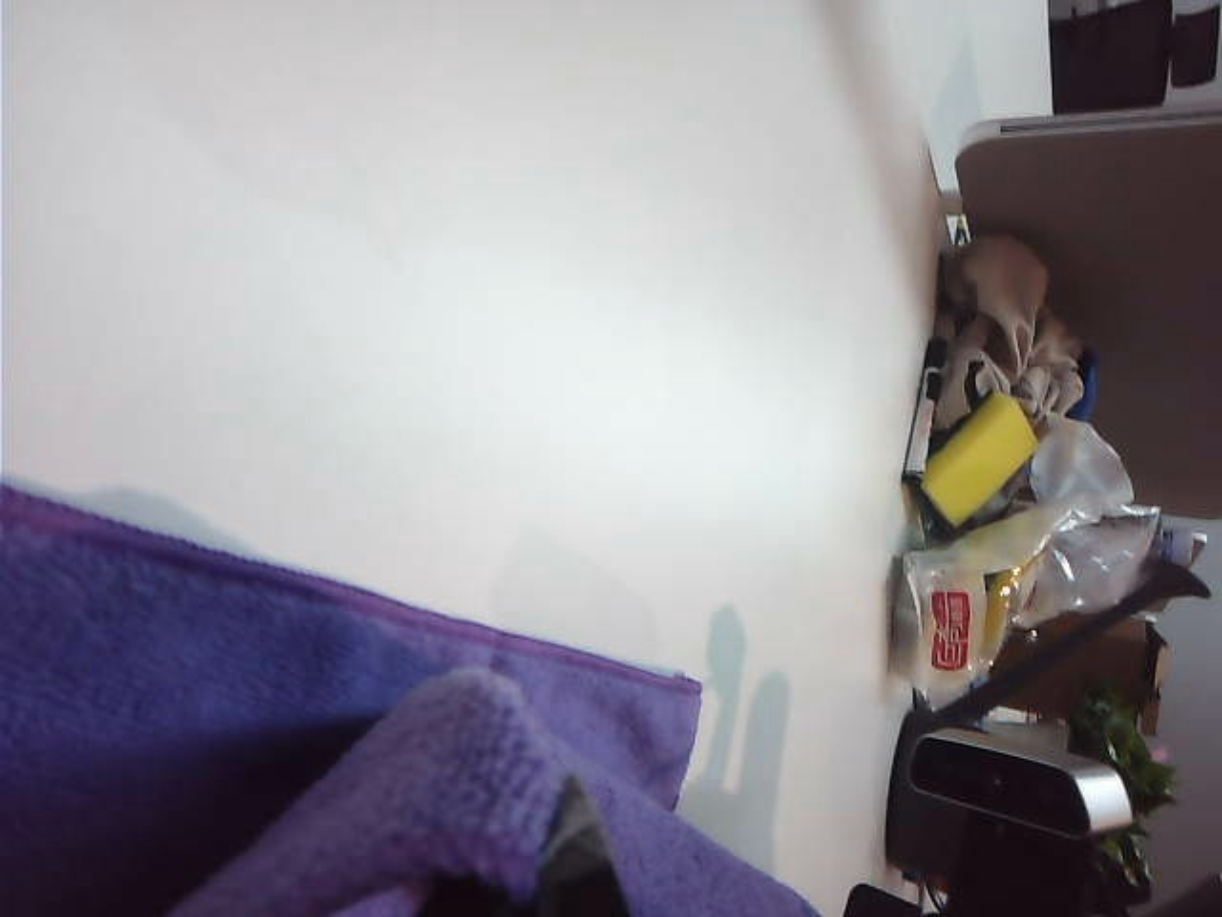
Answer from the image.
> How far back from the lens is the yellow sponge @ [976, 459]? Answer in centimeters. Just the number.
74.4
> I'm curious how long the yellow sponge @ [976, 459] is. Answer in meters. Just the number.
0.109
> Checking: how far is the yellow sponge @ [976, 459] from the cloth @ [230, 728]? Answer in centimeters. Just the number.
68.9
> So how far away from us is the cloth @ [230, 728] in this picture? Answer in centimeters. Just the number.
16.9
